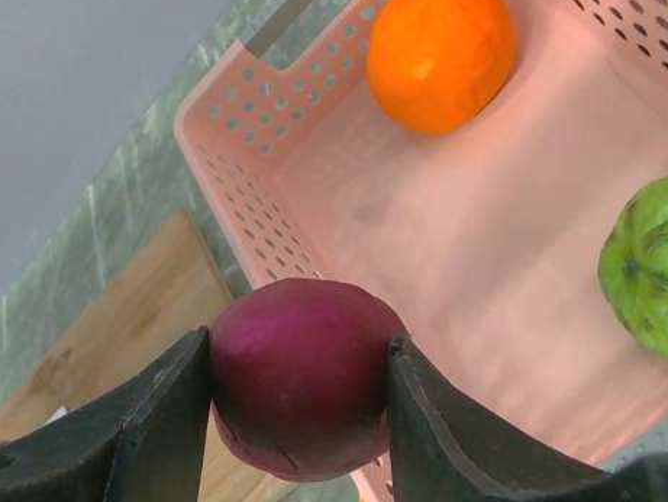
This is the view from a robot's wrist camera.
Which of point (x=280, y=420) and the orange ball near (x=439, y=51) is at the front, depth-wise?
Point (x=280, y=420).
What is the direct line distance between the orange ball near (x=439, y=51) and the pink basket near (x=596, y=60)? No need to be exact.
Approximately 8 centimeters.
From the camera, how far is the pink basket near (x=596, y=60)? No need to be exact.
Approximately 32 centimeters.
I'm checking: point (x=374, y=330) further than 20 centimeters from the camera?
No.
